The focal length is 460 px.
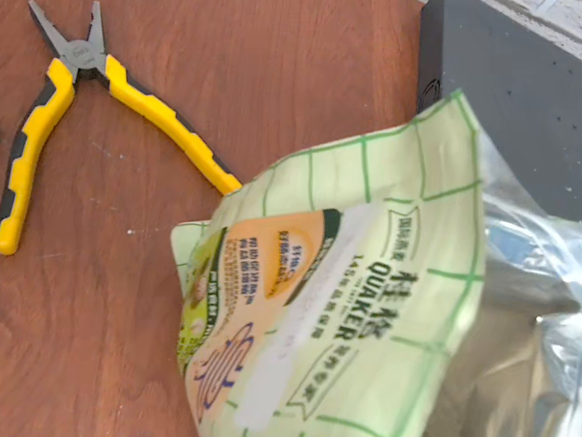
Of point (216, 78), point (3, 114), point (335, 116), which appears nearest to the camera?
point (3, 114)

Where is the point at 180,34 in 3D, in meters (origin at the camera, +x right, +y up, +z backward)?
(-0.081, 0.133, -0.397)

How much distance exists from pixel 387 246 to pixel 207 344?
0.088 m

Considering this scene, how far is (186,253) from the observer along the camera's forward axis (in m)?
0.316

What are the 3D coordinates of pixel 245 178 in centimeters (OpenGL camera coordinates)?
(-3.1, 2.7, -36.7)

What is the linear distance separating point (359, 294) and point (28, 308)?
0.775 ft

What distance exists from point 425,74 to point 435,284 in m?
0.386

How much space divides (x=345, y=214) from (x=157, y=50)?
0.929ft

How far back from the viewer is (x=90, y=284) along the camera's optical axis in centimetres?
30.8

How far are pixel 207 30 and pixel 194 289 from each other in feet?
0.815

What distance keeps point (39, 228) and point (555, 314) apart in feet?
0.959

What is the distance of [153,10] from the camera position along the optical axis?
1.305 ft

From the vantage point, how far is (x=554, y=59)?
486 mm

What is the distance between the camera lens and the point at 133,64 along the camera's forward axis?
0.373 m

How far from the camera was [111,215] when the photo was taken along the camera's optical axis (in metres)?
0.327

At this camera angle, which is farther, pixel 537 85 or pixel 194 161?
pixel 537 85

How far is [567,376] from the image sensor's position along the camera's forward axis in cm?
15.2

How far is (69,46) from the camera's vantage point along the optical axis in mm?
346

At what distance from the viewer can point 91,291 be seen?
30.7cm

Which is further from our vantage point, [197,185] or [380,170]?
[197,185]

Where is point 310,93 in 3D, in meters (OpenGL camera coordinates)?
(0.020, 0.101, -0.419)

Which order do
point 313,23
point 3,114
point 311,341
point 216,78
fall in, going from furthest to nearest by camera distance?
point 313,23
point 216,78
point 3,114
point 311,341

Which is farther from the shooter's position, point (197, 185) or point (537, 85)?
point (537, 85)
